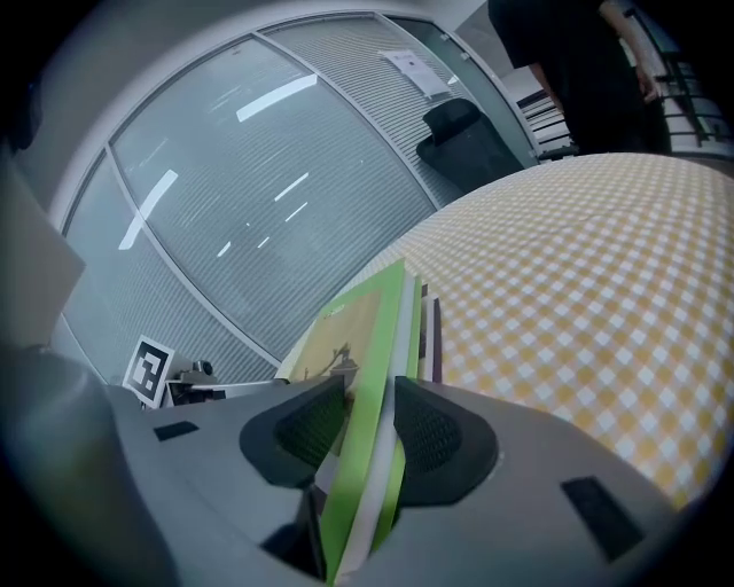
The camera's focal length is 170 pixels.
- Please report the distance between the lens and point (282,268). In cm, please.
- Close to 64.0 centimeters.
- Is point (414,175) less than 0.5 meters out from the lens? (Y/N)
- N
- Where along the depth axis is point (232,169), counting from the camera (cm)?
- Estimated at 49.6 centimeters.
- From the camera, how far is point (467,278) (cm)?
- It's about 21.2 centimeters away.
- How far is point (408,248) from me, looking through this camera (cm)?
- That's 45.8 centimeters.
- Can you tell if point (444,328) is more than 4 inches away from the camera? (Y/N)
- Y
